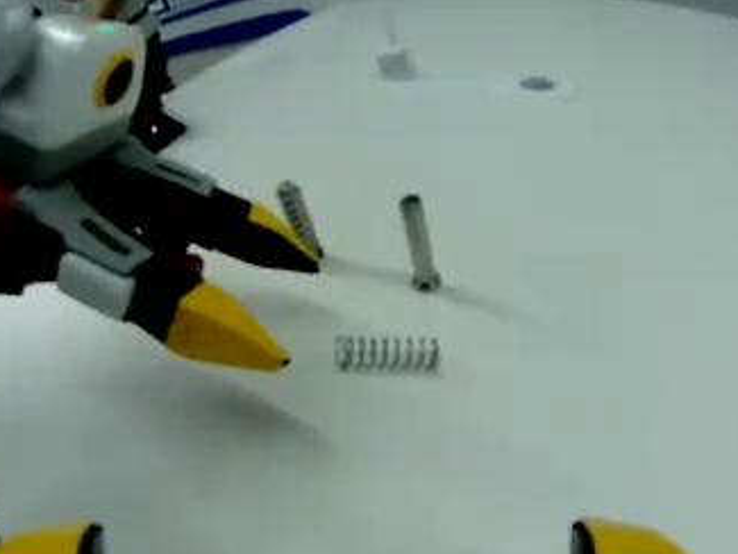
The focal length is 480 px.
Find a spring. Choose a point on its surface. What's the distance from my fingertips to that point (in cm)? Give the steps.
Where the fingertips would meet: pixel (353, 524), depth ≈ 12.5 cm
Spring: pixel (359, 355), depth ≈ 24.1 cm
Ahead = object depth - fingertip depth = 24.1 - 12.5 = 11.6 cm
Right of the fingertips ≈ 0.6 cm
Down from the fingertips ≈ -3.7 cm
Distance = √(ahead² + right² + down²) = √(11.6² + 0.6² + (-3.7)²) = 12.2 cm
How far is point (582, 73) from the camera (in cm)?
43.2
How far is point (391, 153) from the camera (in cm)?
39.2
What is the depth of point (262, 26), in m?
2.699
